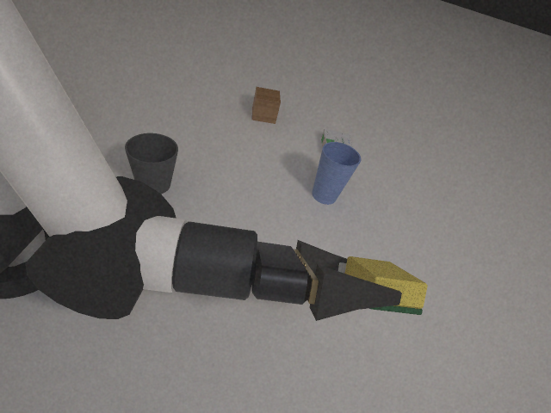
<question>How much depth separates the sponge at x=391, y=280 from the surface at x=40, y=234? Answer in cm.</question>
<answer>about 12.5 cm</answer>
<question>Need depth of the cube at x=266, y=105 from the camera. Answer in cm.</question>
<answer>about 85.7 cm</answer>
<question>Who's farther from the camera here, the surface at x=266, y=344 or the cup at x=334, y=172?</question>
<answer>the cup at x=334, y=172</answer>
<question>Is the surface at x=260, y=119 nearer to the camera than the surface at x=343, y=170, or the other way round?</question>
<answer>the surface at x=343, y=170</answer>
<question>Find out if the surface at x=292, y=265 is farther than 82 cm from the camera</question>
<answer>no</answer>
